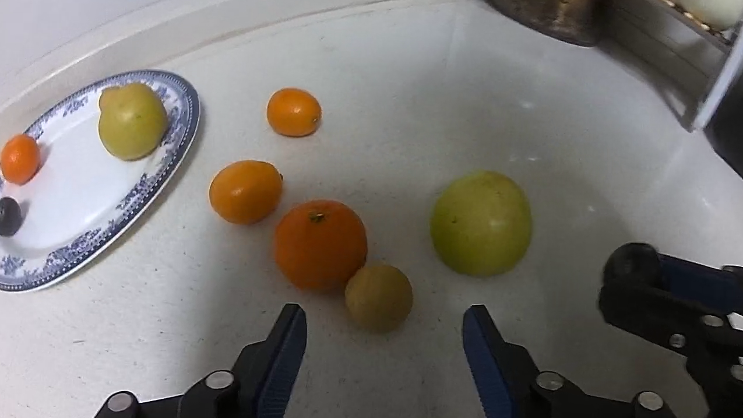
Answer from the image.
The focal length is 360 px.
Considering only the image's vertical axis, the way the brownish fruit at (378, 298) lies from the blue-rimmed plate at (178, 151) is down.
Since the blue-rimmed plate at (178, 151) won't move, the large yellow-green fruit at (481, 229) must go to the left in the image to meet it.
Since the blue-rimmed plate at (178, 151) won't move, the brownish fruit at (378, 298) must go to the left in the image to meet it.
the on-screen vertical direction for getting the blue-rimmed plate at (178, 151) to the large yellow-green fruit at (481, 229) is down
